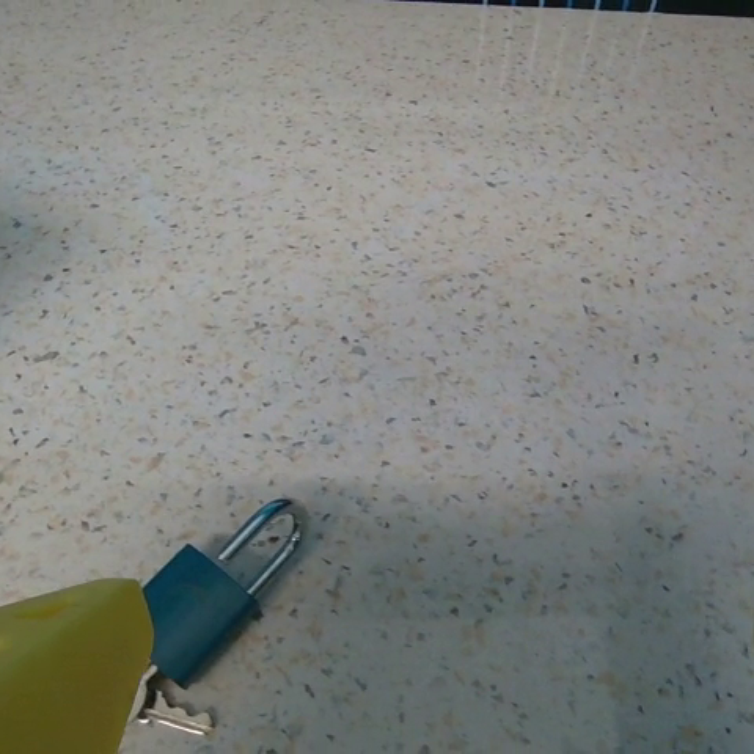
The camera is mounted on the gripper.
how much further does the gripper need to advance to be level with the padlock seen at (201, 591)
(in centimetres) Around 4.0 cm to go.
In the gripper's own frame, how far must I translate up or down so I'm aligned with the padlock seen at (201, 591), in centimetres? Move the gripper 3.7 cm down.
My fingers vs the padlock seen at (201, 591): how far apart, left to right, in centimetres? Roughly 5.9 cm left.
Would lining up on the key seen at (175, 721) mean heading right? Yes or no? no
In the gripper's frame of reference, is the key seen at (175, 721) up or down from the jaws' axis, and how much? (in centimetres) Go 5.9 cm down.
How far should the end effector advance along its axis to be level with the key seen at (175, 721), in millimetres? Roughly 22 mm ahead of the tips.
